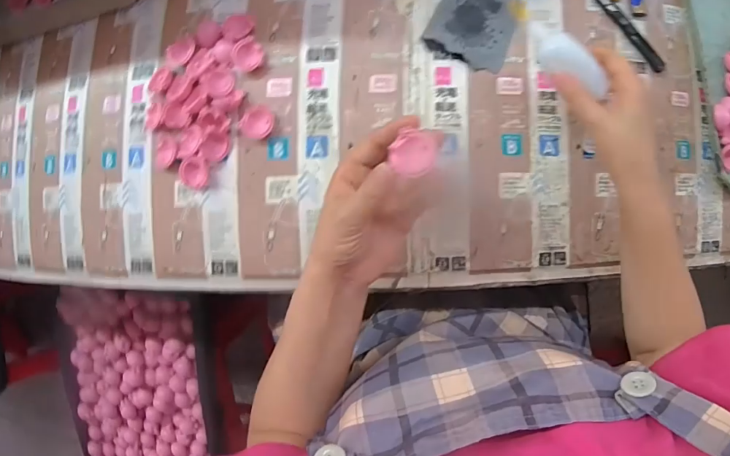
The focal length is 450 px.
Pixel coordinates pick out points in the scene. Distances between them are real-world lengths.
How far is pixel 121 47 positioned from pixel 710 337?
0.623 meters

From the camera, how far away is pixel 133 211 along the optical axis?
405mm

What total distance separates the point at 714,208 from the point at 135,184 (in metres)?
0.603

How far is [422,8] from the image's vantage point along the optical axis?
38.0 cm

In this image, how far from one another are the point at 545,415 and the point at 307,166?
27.9 centimetres

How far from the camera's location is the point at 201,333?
601mm

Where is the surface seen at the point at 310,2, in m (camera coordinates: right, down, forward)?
(-0.061, -0.209, 0.387)

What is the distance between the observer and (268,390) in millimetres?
368

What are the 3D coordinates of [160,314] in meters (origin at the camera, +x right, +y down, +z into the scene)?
(-0.315, 0.130, 0.620)

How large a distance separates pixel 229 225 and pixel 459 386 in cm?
24.6

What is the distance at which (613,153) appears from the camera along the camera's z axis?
301 mm

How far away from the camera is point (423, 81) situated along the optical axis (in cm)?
38.7

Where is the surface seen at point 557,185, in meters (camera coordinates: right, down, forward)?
(0.177, -0.039, 0.388)

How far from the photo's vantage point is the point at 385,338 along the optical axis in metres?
0.444

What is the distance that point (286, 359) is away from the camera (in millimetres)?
351

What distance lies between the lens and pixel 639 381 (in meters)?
0.241
